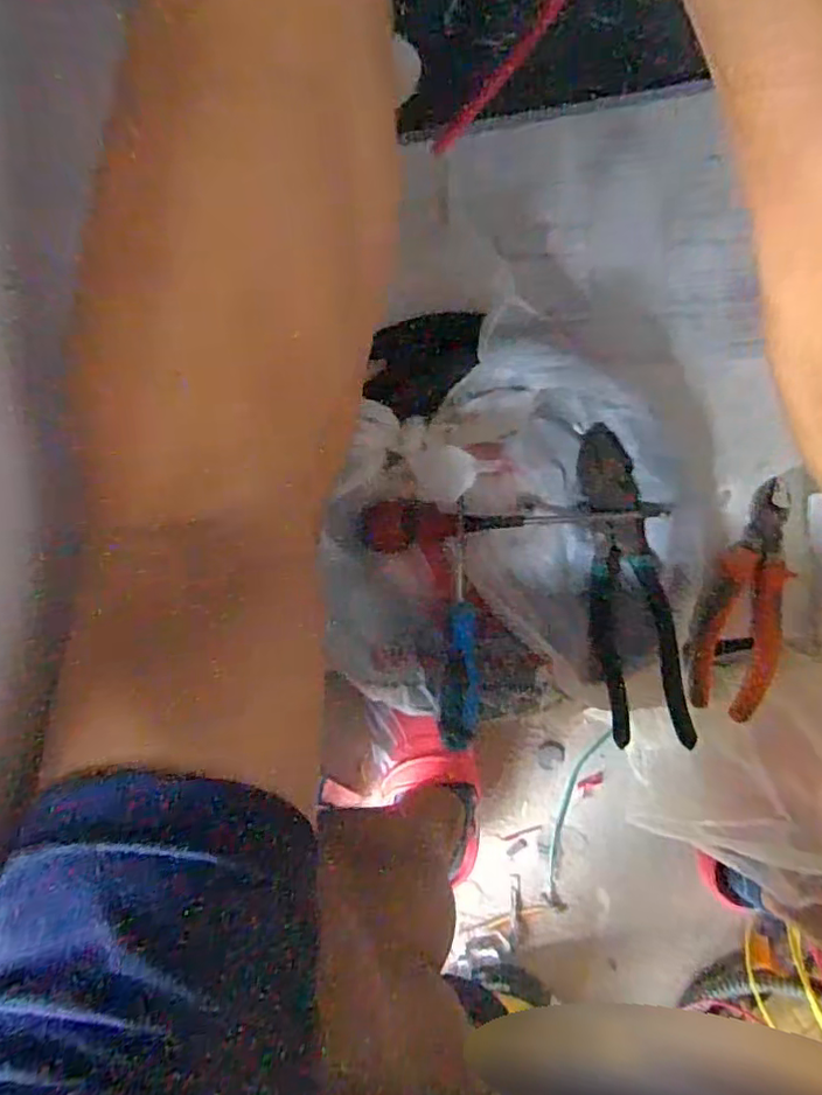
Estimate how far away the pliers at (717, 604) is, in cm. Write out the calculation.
Edges: (766, 480), (704, 708)
True size parallel to the image plane: about 18.1 cm
Apparent size = sqrt((766 - 704)^2 + (708 - 480)^2) = 236 px
Focal length: about 650 px
Distance = focal length * true size / apparent size = 650 * 18.1 / 236 = 49.9 cm
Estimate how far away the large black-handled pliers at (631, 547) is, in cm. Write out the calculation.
Edges: (622, 445), (680, 744)
True size parallel to the image plane: about 22.8 cm
Apparent size = sqrt((680 - 622)^2 + (744 - 445)^2) = 305 px
Distance = focal length * true size / apparent size = 650 * 22.8 / 305 = 48.6 cm
